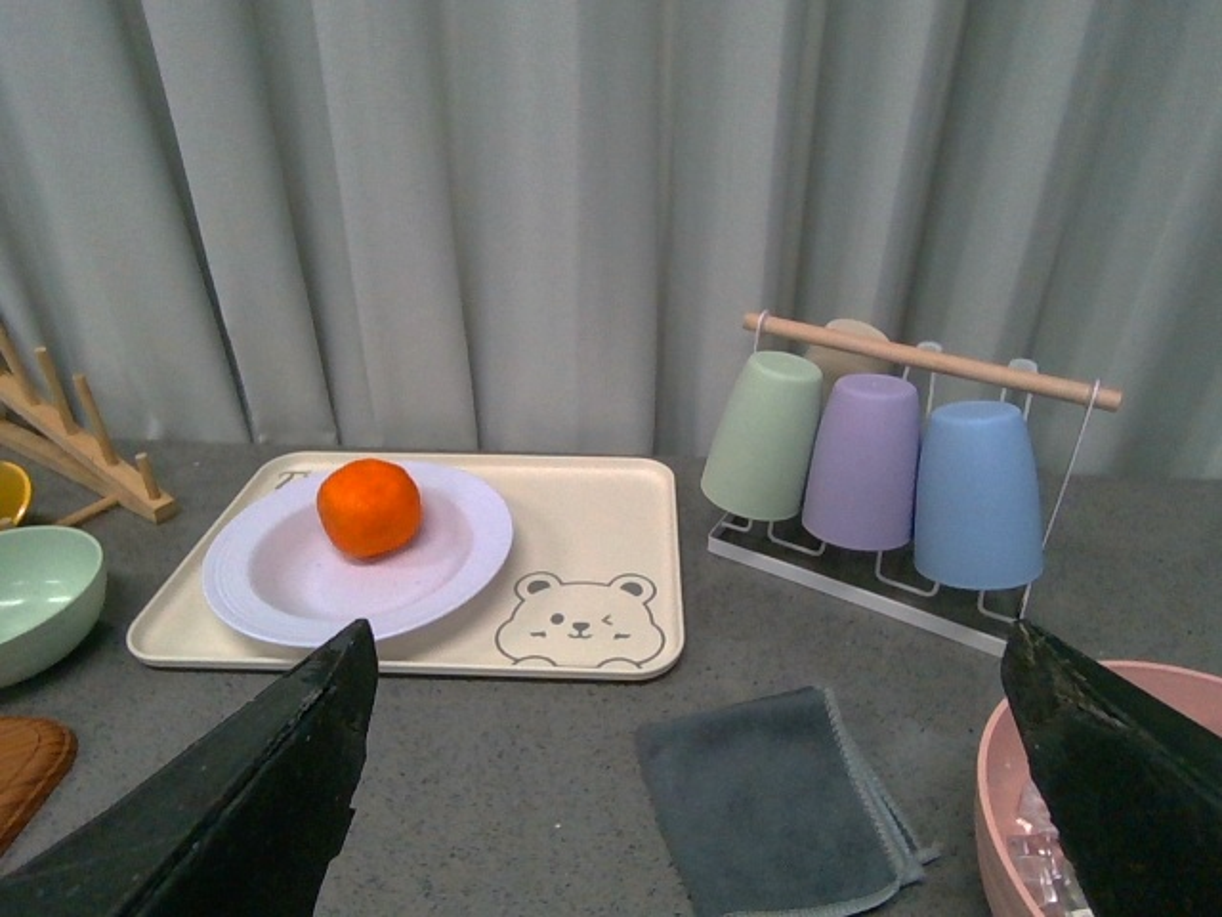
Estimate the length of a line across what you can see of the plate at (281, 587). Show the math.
Actual size ≈ 21.9 cm
Edge pixels: (203, 576), (510, 535)
Apparent size = √((510 - 203)² + (576 - 535)²) = 310 px
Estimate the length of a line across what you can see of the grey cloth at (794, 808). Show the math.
Actual size ≈ 12.2 cm
Edge pixels: (665, 839), (882, 788)
Apparent size = √((882 - 665)² + (839 - 788)²) = 223 px
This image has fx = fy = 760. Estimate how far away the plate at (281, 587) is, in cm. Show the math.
Distance = focal length × actual size / apparent size = 760 × 21.9 / 310 = 53.7 cm
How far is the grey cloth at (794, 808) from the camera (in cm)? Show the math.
Distance = focal length × actual size / apparent size = 760 × 12.2 / 223 = 41.6 cm
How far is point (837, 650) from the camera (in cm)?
51.5
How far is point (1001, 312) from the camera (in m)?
0.660
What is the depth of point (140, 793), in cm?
6.8
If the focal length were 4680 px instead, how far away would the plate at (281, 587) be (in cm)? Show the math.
Distance = focal length × actual size / apparent size = 4680 × 21.9 / 310 = 330.6 cm
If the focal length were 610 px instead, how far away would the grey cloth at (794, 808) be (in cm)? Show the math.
Distance = focal length × actual size / apparent size = 610 × 12.2 / 223 = 33.4 cm
